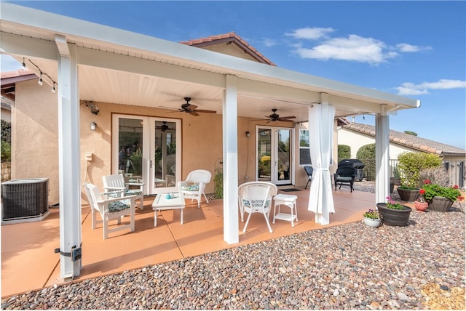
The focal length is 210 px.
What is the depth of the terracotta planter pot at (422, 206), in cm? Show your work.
Edge pixels: (414, 205), (428, 205)
Physical span ≈ 38.2 cm
Apparent span = 428 - 414 = 14 px
Depth = focal length · physical span / apparent span = 210 · 38.2 / 14 = 573.0 cm
